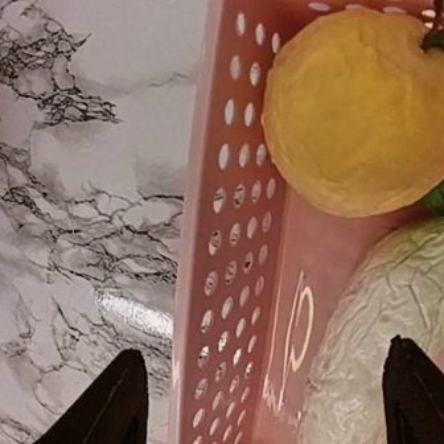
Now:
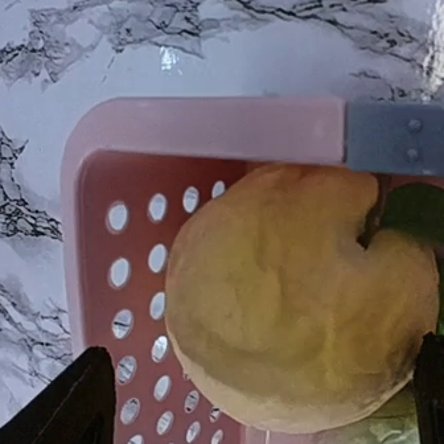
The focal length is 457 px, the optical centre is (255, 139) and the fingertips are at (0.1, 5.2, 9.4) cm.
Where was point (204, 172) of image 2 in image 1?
[284, 26]
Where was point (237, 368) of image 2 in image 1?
[339, 115]
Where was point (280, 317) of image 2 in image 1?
[376, 74]
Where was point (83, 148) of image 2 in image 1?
out of view
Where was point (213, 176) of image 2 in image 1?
[290, 31]
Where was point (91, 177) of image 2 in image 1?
out of view
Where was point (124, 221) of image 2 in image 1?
[243, 30]
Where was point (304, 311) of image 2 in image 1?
[392, 73]
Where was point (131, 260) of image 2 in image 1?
[242, 64]
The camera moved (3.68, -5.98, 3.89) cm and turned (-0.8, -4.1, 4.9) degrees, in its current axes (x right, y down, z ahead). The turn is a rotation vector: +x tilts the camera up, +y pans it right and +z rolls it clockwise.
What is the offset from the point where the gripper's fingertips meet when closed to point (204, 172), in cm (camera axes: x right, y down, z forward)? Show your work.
In image 1: (284, 26)
Lens distortion: small
Corrected for the turn = (284, 26) rotated by (0.8, 4.1, -4.9) degrees = (307, 15)
Parallax in y = 15 - 172 = -157 px
Pixels from centre = 15 - 139 = -124 px
Depth = (focal length * move down - pixels from centre * move ahead) / parallax = (457 * (-5.98) - (-124) * 3.89) / (-157) = (-2732.86 - (-482.36)) / (-157) = -2250.5 / (-157) = 14.3 cm
Right of the camera = (x - centre x) * depth / focal length = (204 - 255) * 14.3 / 457 = -1.6 cm
Down from the camera = (y - centre y) * depth / focal length = (172 - 139) * 14.3 / 457 = 1.0 cm
Offset = (right, down, depth) - fingertips = (-1.6, 1.0, 14.3) - (0.1, 5.2, 9.4) = (-1.7, -4.2, 4.9) cm
Is that point where the fingertips would close? no
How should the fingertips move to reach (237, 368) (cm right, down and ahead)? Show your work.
In image 1: (339, 115)
Lens distortion: too large to triangulate
Depth ~ 9.2 cm
Right of the camera ~ -0.4 cm
Down from the camera ~ 5.0 cm
Offset = (right, down, depth) - fingertips = (-0.4, 5.0, 9.2) - (0.1, 5.2, 9.4) = (-0.5, -0.2, -0.2) cm
Is that point where the fingertips would close? yes
